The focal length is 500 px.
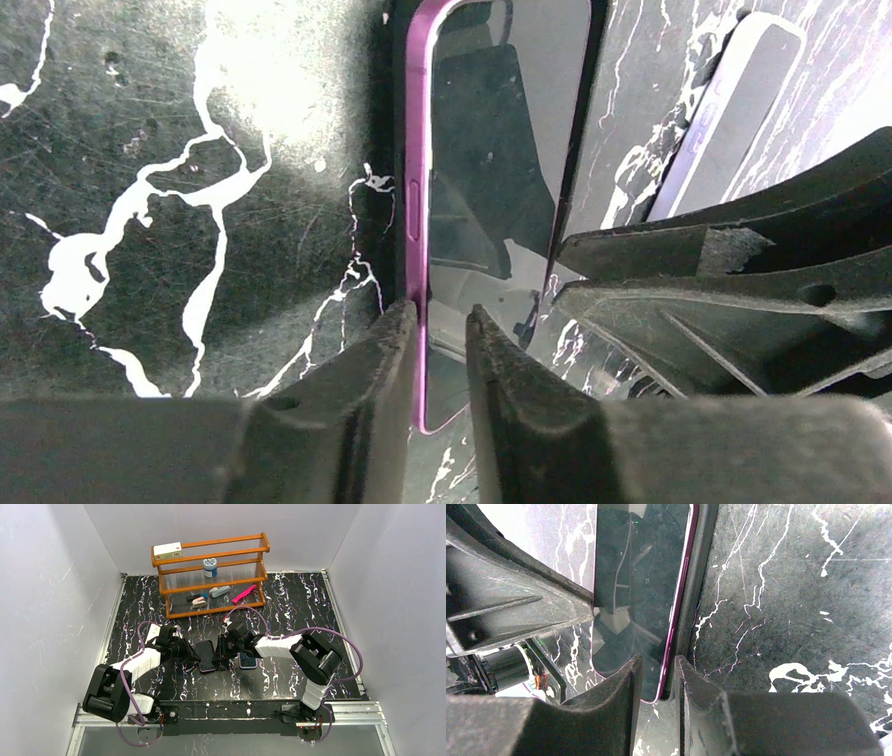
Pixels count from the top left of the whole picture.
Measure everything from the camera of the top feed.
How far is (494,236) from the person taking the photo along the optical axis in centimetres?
16.4

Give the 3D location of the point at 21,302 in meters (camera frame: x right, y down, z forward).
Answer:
(-0.085, 0.010, 0.099)

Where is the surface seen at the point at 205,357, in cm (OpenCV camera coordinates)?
(-6.5, 2.9, 13.5)

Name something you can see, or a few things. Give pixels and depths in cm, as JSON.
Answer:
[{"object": "matte black phone case", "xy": [401, 108], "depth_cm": 12.7}]

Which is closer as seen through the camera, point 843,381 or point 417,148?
point 417,148

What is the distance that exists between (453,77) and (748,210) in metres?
0.131

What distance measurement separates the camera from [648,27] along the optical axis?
0.190 m

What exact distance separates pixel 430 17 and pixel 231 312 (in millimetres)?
90

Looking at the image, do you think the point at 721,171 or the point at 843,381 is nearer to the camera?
the point at 843,381

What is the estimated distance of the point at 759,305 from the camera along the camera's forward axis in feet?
0.505

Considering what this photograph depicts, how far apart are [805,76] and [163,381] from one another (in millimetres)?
415

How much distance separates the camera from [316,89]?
0.117 metres

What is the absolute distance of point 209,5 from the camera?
9.4 centimetres

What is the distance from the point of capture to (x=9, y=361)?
0.103 m

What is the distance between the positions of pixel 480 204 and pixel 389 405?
81mm

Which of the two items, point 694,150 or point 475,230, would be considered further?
point 694,150

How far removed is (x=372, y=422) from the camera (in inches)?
2.46

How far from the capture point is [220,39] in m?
0.098
